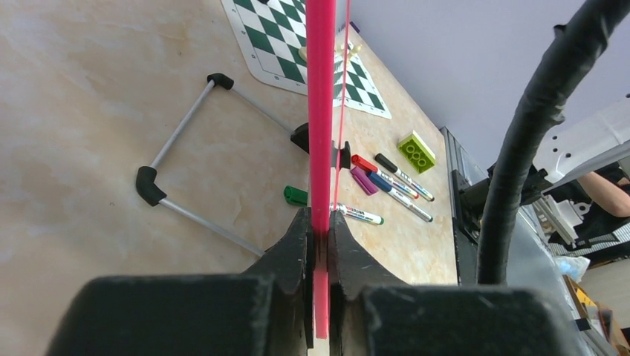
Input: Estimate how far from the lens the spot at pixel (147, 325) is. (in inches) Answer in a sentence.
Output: The camera sees the spot at pixel (147, 325) at a depth of 1.3 inches.
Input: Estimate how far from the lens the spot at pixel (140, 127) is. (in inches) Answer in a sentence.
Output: The camera sees the spot at pixel (140, 127) at a depth of 8.7 inches.
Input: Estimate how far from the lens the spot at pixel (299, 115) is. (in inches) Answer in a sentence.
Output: The camera sees the spot at pixel (299, 115) at a depth of 14.9 inches.
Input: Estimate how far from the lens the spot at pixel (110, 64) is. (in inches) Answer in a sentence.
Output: The camera sees the spot at pixel (110, 64) at a depth of 9.1 inches.
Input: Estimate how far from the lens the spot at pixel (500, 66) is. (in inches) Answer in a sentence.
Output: The camera sees the spot at pixel (500, 66) at a depth of 30.3 inches.
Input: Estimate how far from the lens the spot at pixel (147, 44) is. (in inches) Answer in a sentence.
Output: The camera sees the spot at pixel (147, 44) at a depth of 10.5 inches.
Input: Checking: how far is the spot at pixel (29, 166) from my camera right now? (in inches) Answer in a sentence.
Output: The camera sees the spot at pixel (29, 166) at a depth of 6.5 inches.
